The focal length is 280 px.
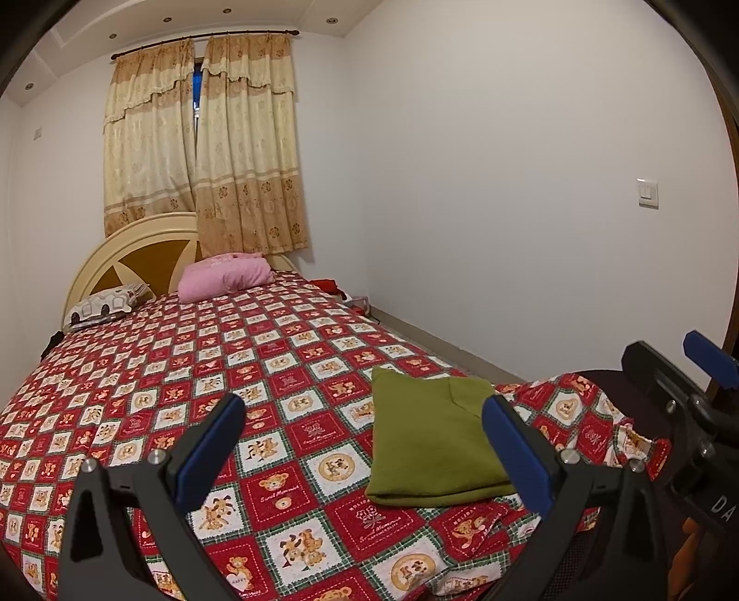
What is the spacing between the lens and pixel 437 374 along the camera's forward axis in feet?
2.01

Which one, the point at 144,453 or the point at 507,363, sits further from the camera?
the point at 507,363

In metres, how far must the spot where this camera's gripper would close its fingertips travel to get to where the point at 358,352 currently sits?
0.58

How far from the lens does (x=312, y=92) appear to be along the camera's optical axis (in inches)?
67.65

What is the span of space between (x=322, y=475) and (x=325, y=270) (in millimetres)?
1961

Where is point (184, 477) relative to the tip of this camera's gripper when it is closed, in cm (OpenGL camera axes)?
(-5.0, -1.1, 7.0)

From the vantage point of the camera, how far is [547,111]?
0.72 metres

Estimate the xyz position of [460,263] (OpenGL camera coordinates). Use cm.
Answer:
(53.9, 28.8, -145.8)

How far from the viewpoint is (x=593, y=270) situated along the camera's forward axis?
806 mm

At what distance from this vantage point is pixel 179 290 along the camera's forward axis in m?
1.25

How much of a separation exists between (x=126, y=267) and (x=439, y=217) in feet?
6.66

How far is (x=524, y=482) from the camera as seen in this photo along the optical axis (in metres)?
0.07

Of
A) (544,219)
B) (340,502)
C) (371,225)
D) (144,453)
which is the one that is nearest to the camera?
(340,502)

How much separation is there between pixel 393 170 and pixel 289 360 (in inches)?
60.27

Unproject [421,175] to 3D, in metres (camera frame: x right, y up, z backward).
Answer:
(0.356, 0.833, -1.500)

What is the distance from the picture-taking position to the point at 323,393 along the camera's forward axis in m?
0.54

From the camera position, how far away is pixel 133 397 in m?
0.52

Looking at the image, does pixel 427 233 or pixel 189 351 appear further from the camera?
pixel 427 233

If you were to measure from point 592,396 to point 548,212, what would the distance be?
33.12 inches

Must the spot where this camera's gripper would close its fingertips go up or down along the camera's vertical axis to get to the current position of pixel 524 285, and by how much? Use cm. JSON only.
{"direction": "up", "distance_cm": 17.6}

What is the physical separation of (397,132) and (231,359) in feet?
5.42

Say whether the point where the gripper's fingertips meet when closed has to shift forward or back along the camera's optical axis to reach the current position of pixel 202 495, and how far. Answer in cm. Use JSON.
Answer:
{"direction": "back", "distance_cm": 6.5}

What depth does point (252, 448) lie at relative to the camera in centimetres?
40.1

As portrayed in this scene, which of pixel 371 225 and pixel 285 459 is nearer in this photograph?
pixel 285 459

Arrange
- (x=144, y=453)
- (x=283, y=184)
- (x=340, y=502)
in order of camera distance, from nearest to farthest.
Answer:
(x=340, y=502)
(x=144, y=453)
(x=283, y=184)

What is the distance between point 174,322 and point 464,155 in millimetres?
1568

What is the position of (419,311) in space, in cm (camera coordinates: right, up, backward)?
(39.4, 3.6, -188.6)
